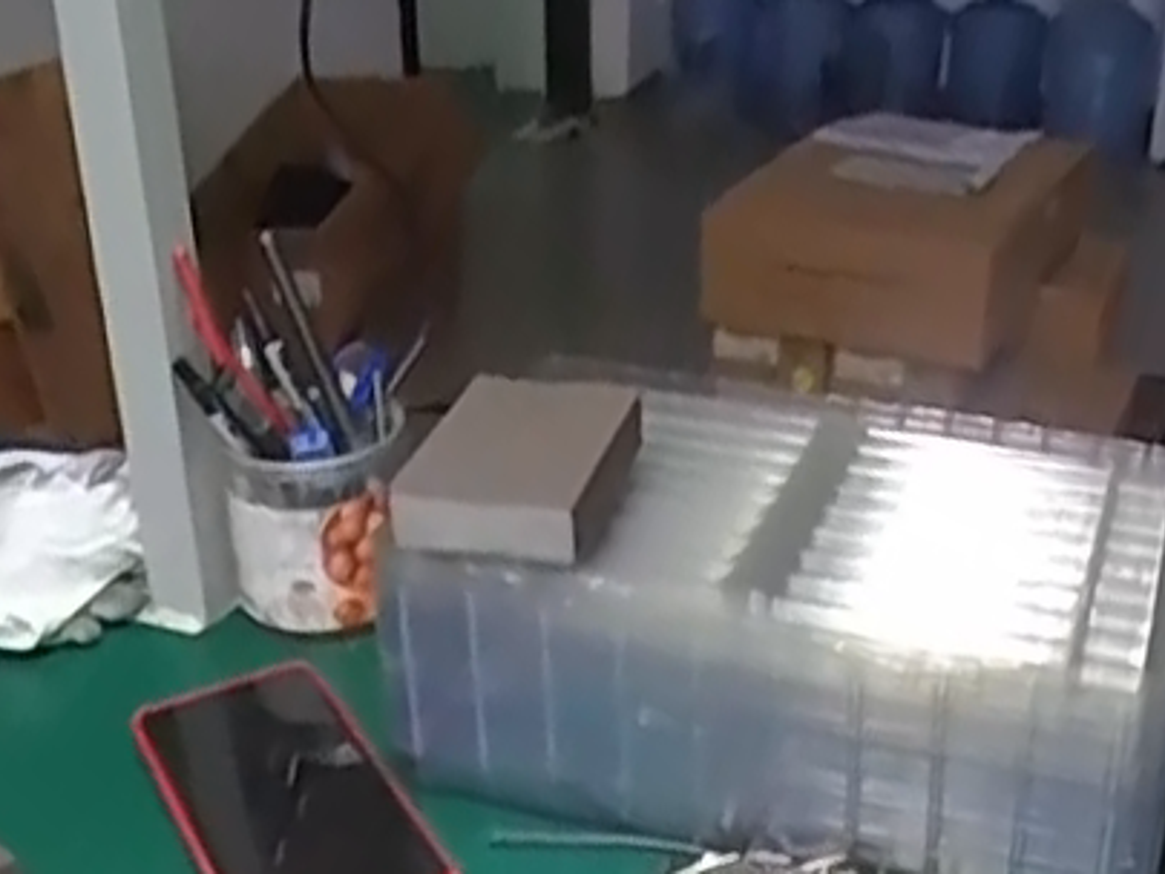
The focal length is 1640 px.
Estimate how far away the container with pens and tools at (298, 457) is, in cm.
71.8
